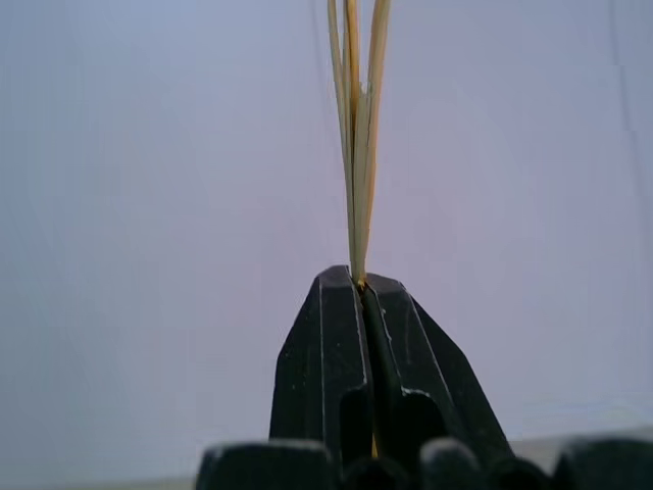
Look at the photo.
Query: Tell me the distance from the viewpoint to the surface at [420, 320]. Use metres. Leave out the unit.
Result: 0.072
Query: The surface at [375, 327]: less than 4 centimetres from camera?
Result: No.
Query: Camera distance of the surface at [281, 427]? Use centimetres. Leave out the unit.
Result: 5.6
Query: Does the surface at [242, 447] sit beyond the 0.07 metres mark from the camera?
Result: No.
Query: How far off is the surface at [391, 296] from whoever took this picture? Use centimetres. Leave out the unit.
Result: 7.8
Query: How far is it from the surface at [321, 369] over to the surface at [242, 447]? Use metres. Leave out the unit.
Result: 0.017
